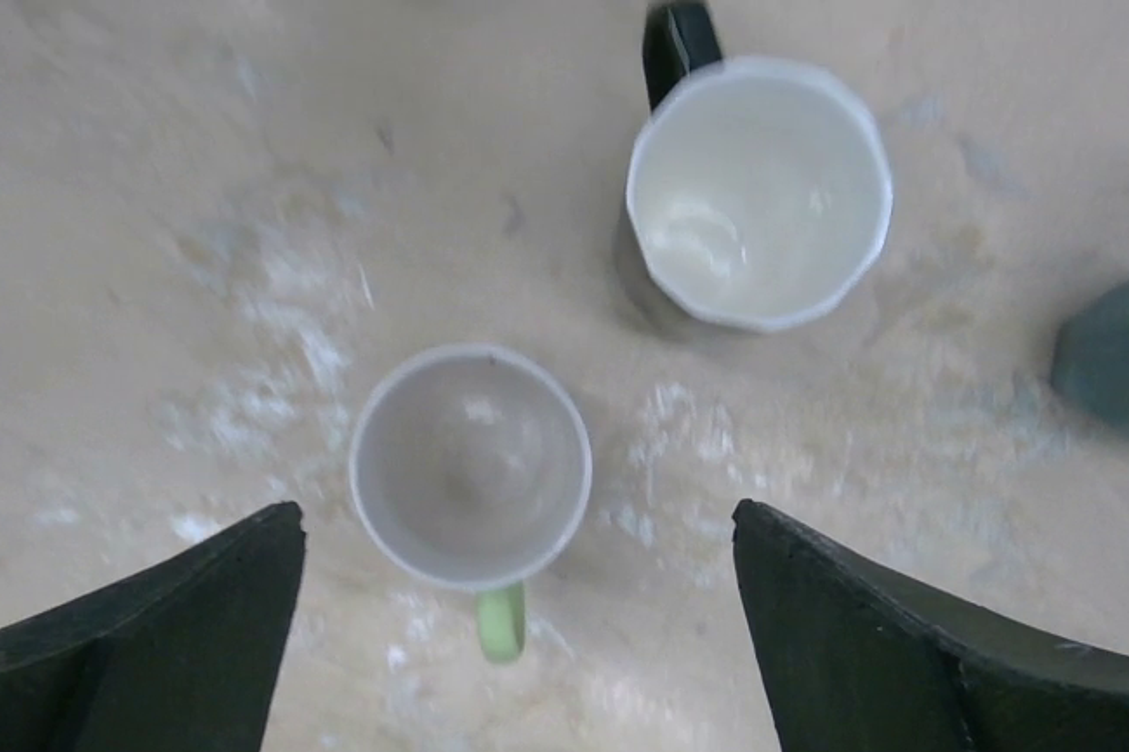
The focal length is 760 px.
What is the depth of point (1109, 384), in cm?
30.5
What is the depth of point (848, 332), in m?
0.348
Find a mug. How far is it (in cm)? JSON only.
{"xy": [761, 174], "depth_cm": 27.4}
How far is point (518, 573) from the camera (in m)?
0.252
